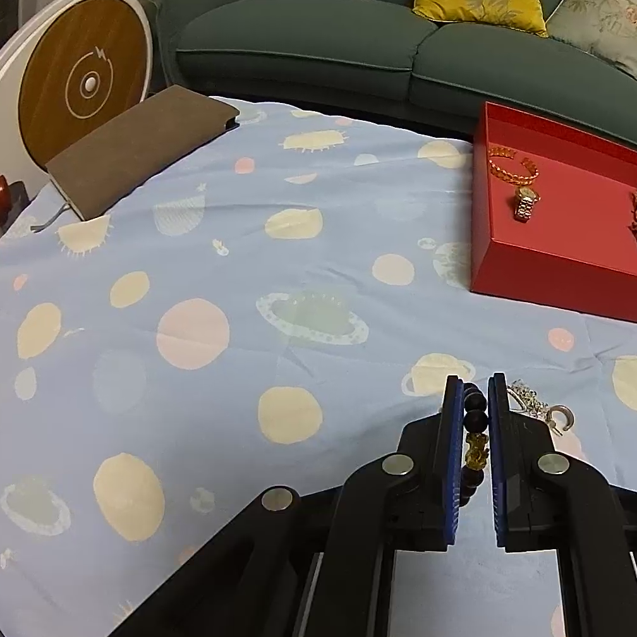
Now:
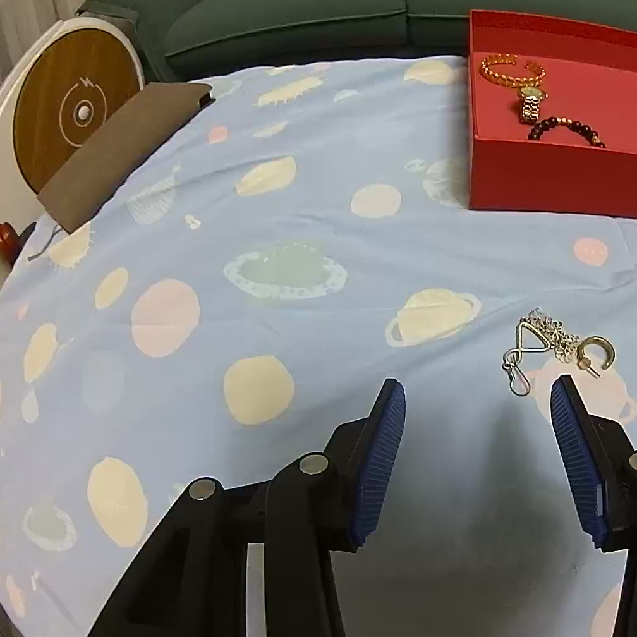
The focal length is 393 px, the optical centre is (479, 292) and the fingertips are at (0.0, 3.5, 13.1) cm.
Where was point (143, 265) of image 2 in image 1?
[168, 276]
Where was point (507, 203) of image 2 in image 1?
[500, 291]
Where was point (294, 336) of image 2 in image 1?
[322, 375]
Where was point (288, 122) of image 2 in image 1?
[316, 175]
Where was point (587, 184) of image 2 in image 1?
[565, 287]
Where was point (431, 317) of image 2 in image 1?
[437, 376]
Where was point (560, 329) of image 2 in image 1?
[534, 397]
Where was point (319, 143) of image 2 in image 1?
[343, 203]
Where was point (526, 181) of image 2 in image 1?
[520, 277]
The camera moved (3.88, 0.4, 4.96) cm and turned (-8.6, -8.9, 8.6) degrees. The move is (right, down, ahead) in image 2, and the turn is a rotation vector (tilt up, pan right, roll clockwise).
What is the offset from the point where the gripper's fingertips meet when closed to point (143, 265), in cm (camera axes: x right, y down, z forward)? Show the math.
Match in image 1: (168, 276)
Lens distortion: too large to triangulate
Depth ≈ 18.5 cm
Right of the camera ≈ -21.8 cm
Down from the camera ≈ -1.8 cm
Offset = (right, down, depth) - fingertips = (-21.8, -1.8, 18.5) - (0.0, 3.5, 13.1) = (-21.8, -5.3, 5.4) cm
Would closing now pinch that exact spot? no
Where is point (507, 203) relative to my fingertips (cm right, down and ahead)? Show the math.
Match in image 1: (500, 291)
Lens distortion: small
Without the rotation = (500, 291) rotated by (8.6, 8.9, -8.6) degrees = (558, 223)
Parallax in x = 558 - 507 = 51 px
Pixels from centre = 558 - 479 = 79 px
Depth = (focal length × move right - pixels from centre × move ahead) / parallax = (393 × 3.88 - 79 × 4.96) / 51 = (1524.84 - 391.84) / 51 = 1133 / 51 = 22.2 cm
Right of the camera = (x - centre x) × depth / focal length = (507 - 479) × 22.2 / 393 = 1.6 cm
Down from the camera = (y - centre y) × depth / focal length = (203 - 292) × 22.2 / 393 = -5.0 cm
Offset = (right, down, depth) - fingertips = (1.6, -5.0, 22.2) - (0.0, 3.5, 13.1) = (1.6, -8.5, 9.1) cm
Would closing now pinch that exact spot? no
